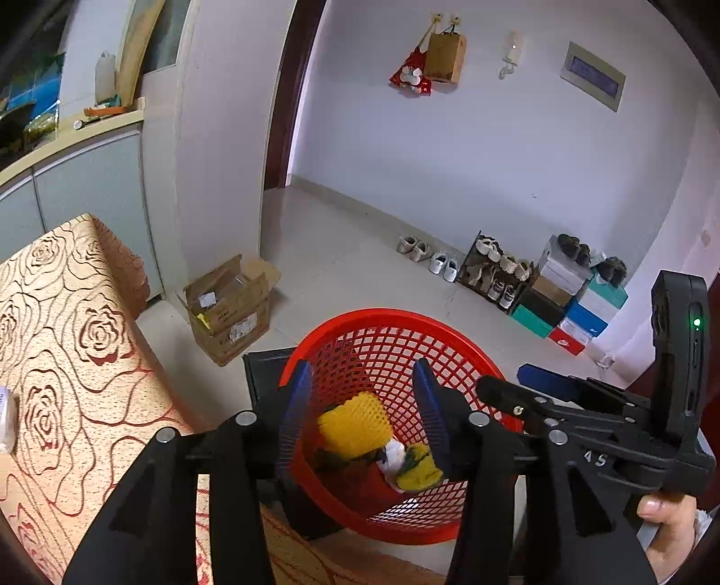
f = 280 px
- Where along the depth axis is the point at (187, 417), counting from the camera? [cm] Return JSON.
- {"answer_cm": 14.4}
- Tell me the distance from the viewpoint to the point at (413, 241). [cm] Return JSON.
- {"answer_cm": 168.1}
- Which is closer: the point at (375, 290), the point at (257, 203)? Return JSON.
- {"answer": "point at (257, 203)"}
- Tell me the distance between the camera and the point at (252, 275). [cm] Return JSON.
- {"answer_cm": 89.1}
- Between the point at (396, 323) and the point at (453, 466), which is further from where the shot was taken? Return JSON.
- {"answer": "point at (396, 323)"}
